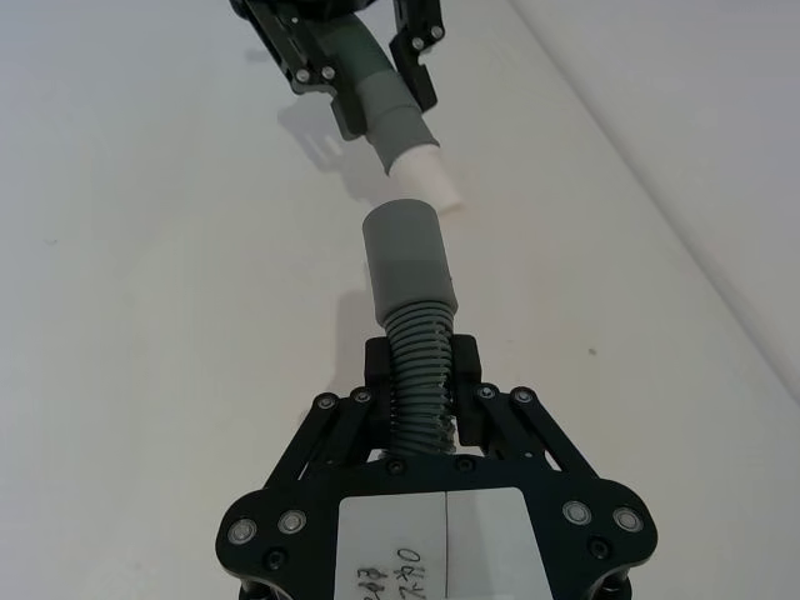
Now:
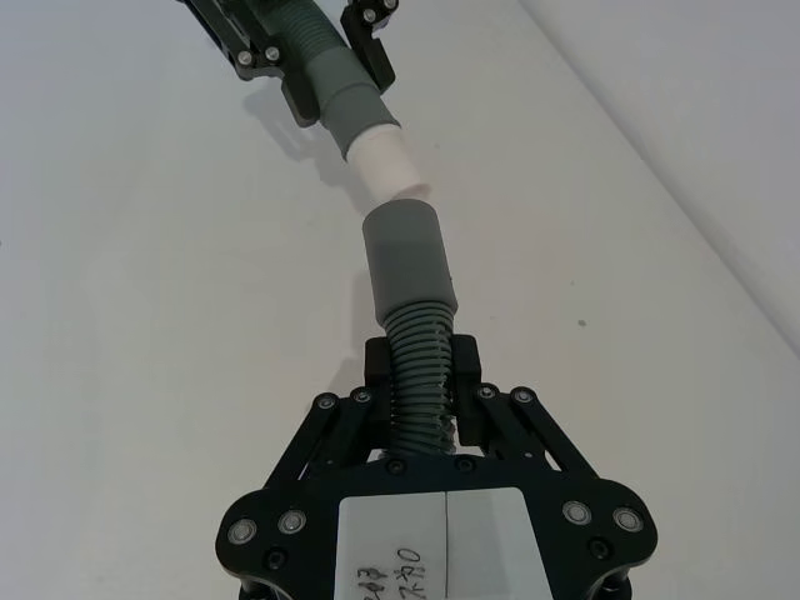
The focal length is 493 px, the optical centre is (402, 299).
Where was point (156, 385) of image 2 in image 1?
[196, 388]
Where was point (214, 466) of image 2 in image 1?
[247, 470]
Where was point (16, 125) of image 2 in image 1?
[78, 133]
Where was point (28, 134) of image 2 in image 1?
[88, 142]
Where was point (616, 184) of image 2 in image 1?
[634, 228]
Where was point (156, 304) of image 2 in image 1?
[200, 311]
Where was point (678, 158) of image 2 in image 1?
[692, 207]
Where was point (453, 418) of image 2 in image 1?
on the gripper
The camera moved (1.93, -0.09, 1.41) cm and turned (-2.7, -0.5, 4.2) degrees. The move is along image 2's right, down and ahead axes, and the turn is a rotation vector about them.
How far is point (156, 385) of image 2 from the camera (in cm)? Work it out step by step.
Match in image 1: (196, 388)
Lens distortion: small
Corrected for the turn = (196, 388) rotated by (2.7, 0.5, -4.2) degrees = (209, 378)
Disparity in x = 209 − 156 = 53 px
Pixels from centre = 209 − 402 = -193 px
Depth = (focal length × move right − pixels from centre × move ahead) / disparity = (493 × 1.93 − (-193) × 1.41) / 53 = (951.49 − (-272.13)) / 53 = 1223.62 / 53 = 23.1 cm
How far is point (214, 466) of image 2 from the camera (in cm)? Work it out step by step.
Match in image 1: (247, 470)
Lens distortion: small
Corrected for the turn = (247, 470) rotated by (2.7, 0.5, -4.2) degrees = (266, 454)
Disparity in x = 266 − 214 = 52 px
Pixels from centre = 266 − 402 = -136 px
Depth = (focal length × move right − pixels from centre × move ahead) / disparity = (493 × 1.93 − (-136) × 1.41) / 52 = (951.49 − (-191.76)) / 52 = 1143.25 / 52 = 22.0 cm
